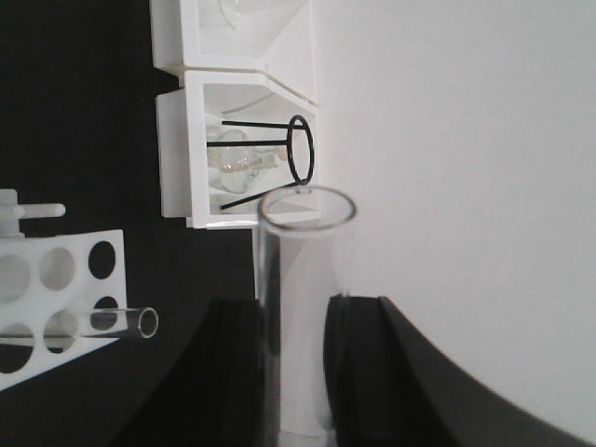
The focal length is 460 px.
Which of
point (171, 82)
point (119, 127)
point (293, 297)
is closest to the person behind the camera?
point (293, 297)

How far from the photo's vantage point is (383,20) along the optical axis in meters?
0.616

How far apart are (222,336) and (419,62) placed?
579 mm

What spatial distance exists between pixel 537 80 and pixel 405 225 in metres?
0.236

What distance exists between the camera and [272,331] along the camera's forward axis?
105mm

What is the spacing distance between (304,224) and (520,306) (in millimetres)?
564

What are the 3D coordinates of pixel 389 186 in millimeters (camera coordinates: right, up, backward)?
(123, 30, -623)

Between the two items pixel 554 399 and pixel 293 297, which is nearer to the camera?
pixel 293 297

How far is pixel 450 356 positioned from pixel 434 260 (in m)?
0.127

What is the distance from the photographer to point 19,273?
238 mm

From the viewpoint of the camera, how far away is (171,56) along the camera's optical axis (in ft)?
1.476

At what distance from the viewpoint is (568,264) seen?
562 mm

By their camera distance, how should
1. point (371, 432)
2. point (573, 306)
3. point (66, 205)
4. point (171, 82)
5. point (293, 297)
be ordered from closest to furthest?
point (371, 432)
point (293, 297)
point (66, 205)
point (171, 82)
point (573, 306)

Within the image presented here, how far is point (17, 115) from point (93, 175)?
0.080m

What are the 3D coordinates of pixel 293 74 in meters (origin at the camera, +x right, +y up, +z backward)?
(-0.006, 0.186, -0.638)

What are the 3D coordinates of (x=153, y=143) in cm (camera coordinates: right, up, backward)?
(-14.2, 6.4, -45.5)

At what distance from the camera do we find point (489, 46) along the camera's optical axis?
57.8 cm

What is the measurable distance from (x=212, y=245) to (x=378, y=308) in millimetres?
479

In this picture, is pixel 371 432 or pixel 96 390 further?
pixel 96 390

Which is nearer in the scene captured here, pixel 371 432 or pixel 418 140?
pixel 371 432

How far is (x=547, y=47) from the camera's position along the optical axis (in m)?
0.558

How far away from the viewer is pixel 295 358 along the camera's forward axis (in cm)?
10.6

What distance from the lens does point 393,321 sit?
0.099 m
